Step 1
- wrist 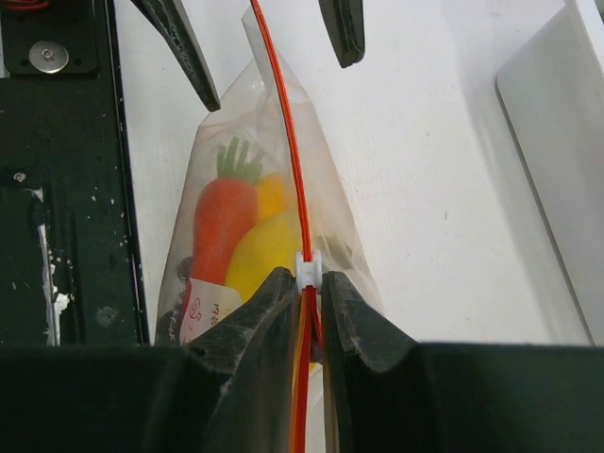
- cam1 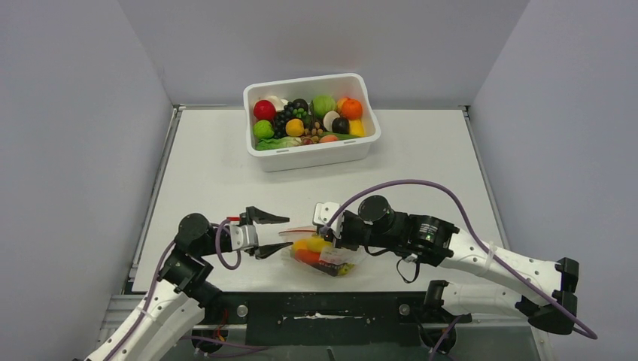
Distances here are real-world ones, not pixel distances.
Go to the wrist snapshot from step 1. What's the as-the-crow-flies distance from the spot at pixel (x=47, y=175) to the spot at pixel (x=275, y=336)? ~33.3 centimeters.
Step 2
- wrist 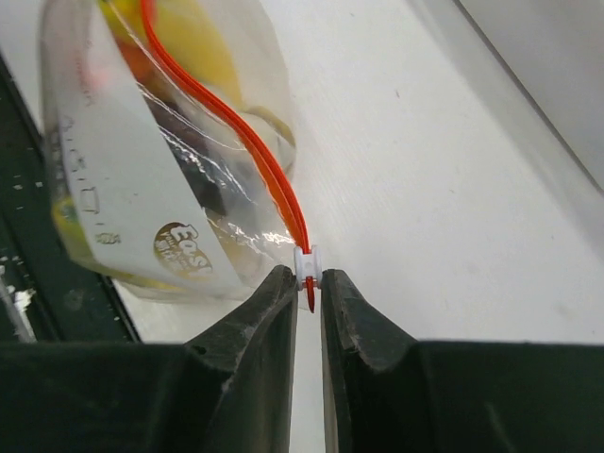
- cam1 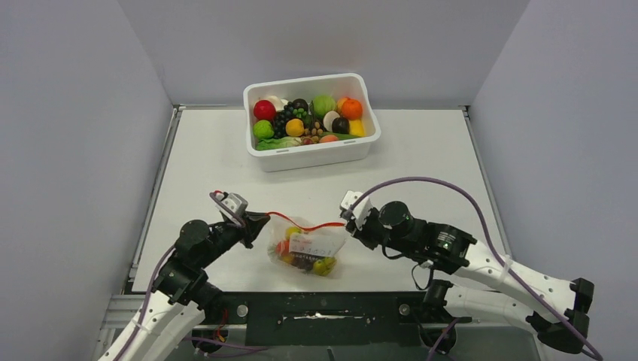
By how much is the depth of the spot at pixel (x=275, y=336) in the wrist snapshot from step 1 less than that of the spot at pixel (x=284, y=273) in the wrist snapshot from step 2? 4.1 centimeters.
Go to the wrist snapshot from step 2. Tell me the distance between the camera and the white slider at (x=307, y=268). ~13.8 centimeters.
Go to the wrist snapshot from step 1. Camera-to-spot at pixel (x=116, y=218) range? ~35.3 centimeters.
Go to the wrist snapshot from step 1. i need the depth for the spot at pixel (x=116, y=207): ~35.5 centimeters.
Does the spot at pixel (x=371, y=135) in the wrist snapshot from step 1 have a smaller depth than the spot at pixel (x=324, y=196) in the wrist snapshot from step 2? No.
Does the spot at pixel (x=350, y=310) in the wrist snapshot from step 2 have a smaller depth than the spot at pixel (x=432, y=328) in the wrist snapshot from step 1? Yes.
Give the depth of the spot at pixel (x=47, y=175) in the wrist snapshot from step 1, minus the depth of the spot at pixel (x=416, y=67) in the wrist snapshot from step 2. -5.8 centimeters.
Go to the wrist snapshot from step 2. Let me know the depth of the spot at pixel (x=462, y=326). ~36.8 centimeters.
